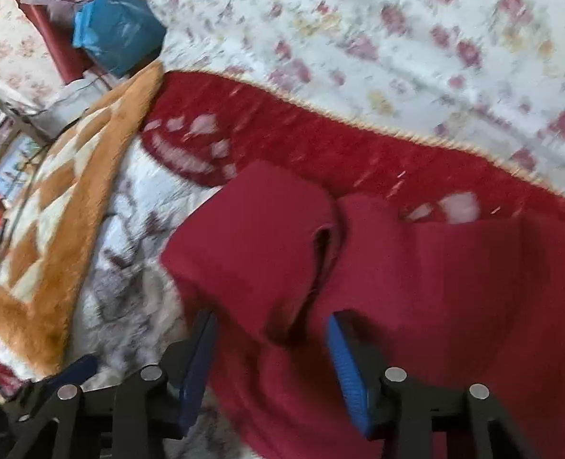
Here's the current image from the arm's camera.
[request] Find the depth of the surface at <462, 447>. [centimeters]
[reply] It's about 5.1cm away.
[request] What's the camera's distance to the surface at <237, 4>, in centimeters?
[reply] Close to 28.9cm.
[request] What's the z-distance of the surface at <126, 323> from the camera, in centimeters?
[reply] Approximately 23.2cm.
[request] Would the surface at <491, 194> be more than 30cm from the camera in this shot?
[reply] no
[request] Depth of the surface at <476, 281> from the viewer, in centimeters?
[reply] Somewhere near 12.2cm.
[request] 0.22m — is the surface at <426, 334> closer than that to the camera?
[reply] yes
